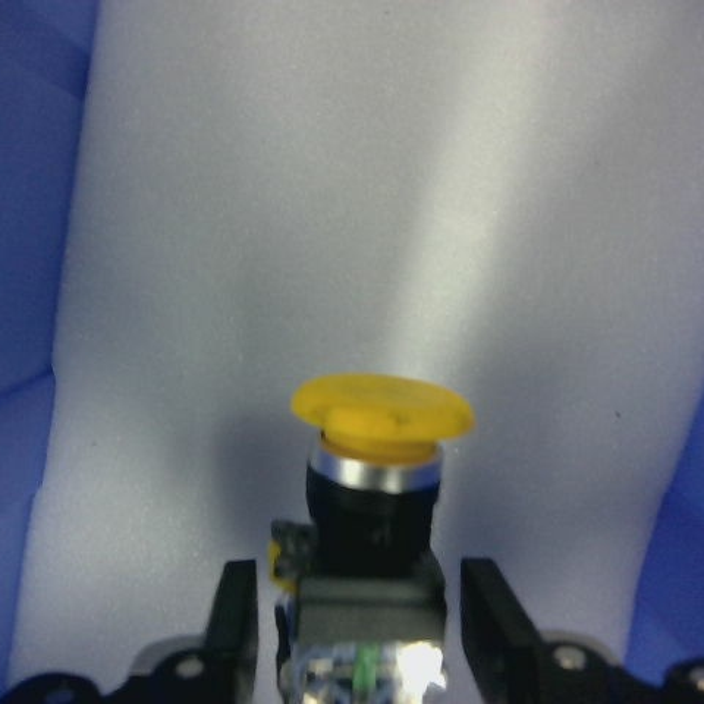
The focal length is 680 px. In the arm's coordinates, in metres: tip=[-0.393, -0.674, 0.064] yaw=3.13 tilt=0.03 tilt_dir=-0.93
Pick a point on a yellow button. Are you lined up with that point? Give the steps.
Yellow button: at (371, 417)
Going straight down, the gripper lands at: (358, 597)
Error right in the picture: about 0.002 m
Error up in the picture: about 0.045 m
Picture right, in the arm's axes = (cos(yaw), sin(yaw)) = (cos(3.13), sin(3.13)) = (-1.000, 0.012)
Picture up, in the arm's axes = (-sin(yaw), cos(yaw)) = (-0.012, -1.000)
Move = error right * picture right + error up * picture up = 0.002 * (-1.000, 0.012) + 0.045 * (-0.012, -1.000) = (-0.003, -0.045) m
Goal = tip + move = (-0.393, -0.674) + (-0.003, -0.045) = (-0.396, -0.719) m
Distance to move = sqrt((-0.003)^2 + (-0.045)^2) = 0.045 m
Lined up (within 0.02 m)? 0.045 >= 0.02, so no
